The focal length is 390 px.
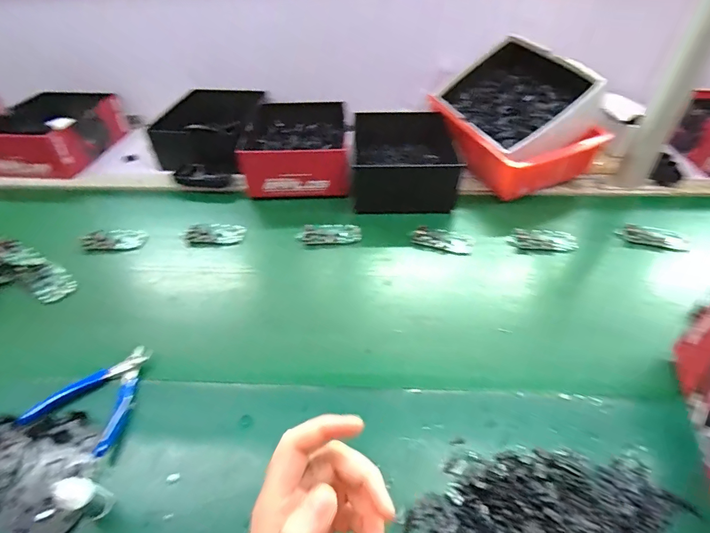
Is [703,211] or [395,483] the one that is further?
[703,211]

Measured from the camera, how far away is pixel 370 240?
0.639 m

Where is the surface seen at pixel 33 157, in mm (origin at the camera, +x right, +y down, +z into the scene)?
(-677, -229, 816)

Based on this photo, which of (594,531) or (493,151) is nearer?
(594,531)

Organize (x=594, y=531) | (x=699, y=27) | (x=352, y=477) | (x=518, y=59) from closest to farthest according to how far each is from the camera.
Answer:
(x=352, y=477) → (x=594, y=531) → (x=699, y=27) → (x=518, y=59)

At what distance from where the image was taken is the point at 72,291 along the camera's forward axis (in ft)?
1.844

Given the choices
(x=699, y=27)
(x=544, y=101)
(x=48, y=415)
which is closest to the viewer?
(x=48, y=415)

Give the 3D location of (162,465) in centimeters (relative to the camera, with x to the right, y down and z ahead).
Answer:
(-19.3, 19.9, 38.7)

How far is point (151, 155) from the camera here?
2.774ft

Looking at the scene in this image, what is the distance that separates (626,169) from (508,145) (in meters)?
0.239

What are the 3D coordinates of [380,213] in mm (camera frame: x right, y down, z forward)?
(47, -96, 705)

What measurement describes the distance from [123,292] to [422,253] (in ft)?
1.472

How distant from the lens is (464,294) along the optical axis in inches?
22.36

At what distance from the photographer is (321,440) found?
9.01 inches

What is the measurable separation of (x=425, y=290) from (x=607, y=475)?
296mm

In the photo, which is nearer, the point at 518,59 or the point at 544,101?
the point at 544,101

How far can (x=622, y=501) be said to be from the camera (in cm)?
35.1

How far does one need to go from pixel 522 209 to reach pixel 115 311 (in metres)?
0.730

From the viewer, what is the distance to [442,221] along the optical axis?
0.679 meters

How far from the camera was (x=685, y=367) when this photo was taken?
43.6cm

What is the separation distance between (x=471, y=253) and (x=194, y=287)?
425 millimetres

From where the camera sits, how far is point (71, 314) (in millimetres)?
534

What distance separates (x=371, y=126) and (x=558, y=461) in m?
0.666
